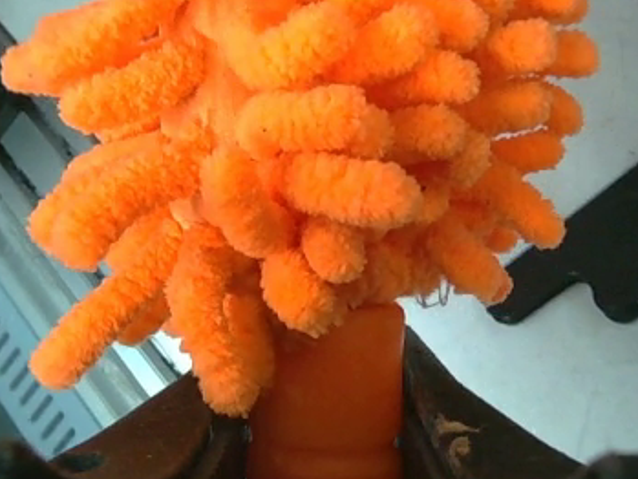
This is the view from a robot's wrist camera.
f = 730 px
How far does the spot at pixel column 207, row 158 lie from the point of view of this shot? -> The spot at pixel column 207, row 158 sits about 0.092 m away.
depth from camera for the spot at pixel column 145, row 19 -> The spot at pixel column 145, row 19 sits about 0.091 m away.
Give me the depth of the spot at pixel column 114, row 92. -> I'd say 0.092 m.
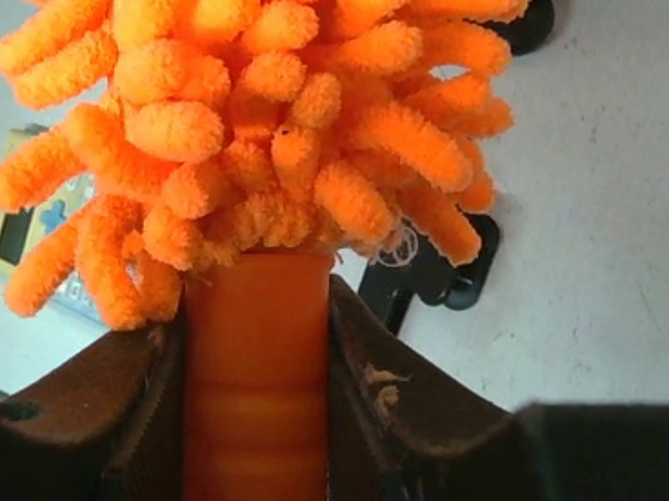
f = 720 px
How far does the spot at pixel column 213, row 305 lie from the point of view of this shot? -> The spot at pixel column 213, row 305 sits about 0.109 m away.
depth from camera for the spot at pixel column 613, row 240 -> The spot at pixel column 613, row 240 sits about 0.248 m away.
Give me the depth of the spot at pixel column 406, row 46. -> I'd say 0.100 m.
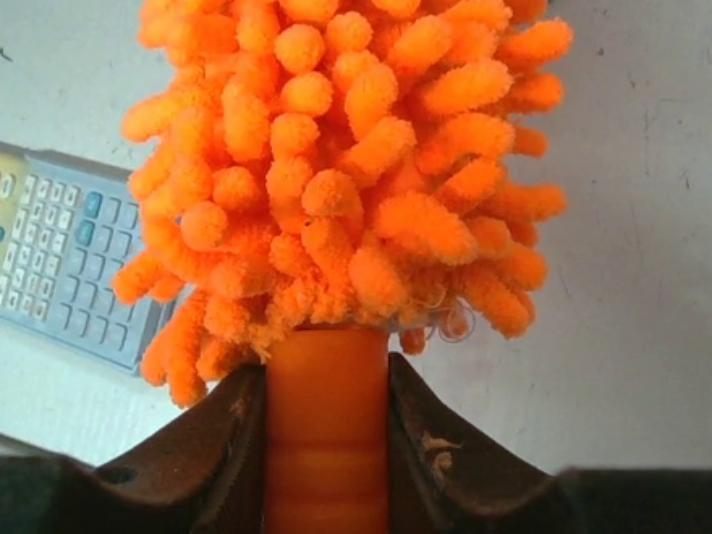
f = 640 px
How far does the spot at pixel column 38, row 379 lie from the point of view of this shot? -> The spot at pixel column 38, row 379 sits about 0.304 m away.
depth from camera for the spot at pixel column 688, row 240 -> The spot at pixel column 688, row 240 sits about 0.223 m away.
Give me the depth of the spot at pixel column 415, row 316. -> I'd say 0.118 m.
